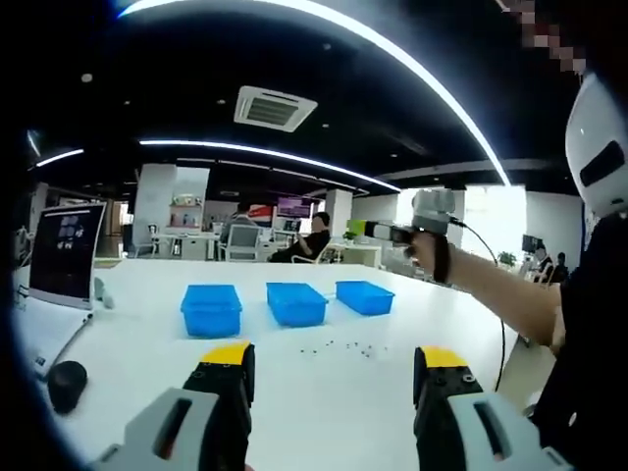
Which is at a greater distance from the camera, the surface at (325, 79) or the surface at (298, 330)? the surface at (325, 79)
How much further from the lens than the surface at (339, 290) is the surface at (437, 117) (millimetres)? approximately 1293 millimeters
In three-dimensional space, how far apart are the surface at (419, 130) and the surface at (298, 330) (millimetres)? approximately 3066 millimeters
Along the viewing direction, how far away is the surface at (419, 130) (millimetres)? approximately 2353 millimeters
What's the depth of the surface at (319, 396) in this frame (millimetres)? approximately 218 millimeters
